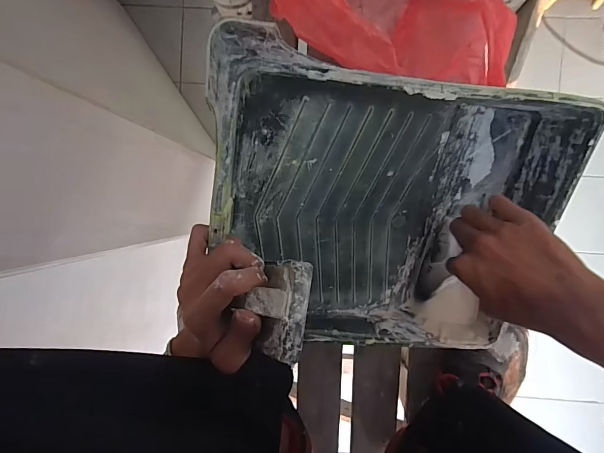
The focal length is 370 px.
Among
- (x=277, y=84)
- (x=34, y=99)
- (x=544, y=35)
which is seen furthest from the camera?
(x=544, y=35)

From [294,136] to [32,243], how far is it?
0.351m

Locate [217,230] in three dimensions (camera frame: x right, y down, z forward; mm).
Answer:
(-72, 4, 314)

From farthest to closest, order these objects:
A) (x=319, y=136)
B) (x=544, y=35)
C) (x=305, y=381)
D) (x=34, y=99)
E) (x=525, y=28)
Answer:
(x=544, y=35), (x=525, y=28), (x=305, y=381), (x=34, y=99), (x=319, y=136)

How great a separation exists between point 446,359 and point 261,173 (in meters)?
0.334

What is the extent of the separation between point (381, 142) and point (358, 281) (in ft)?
0.527

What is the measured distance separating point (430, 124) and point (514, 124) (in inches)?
4.61

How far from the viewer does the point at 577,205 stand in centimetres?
160.3

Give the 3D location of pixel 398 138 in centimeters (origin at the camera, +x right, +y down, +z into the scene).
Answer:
(8.9, -8.1, 33.9)

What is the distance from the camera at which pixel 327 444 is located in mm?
514

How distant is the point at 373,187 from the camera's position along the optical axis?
0.359m

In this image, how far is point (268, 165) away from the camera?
0.319 meters

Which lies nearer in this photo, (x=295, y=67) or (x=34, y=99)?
(x=295, y=67)

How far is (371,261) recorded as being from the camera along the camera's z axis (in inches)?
15.97

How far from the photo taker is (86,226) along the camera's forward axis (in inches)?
20.57

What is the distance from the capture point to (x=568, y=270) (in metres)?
0.281

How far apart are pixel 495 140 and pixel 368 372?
337 mm

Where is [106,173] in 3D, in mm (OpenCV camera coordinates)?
(-285, -77, 541)

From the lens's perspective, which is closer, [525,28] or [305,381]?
[305,381]

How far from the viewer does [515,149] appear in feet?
1.332

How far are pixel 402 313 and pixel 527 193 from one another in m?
0.195

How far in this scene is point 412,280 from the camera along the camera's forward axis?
0.453m
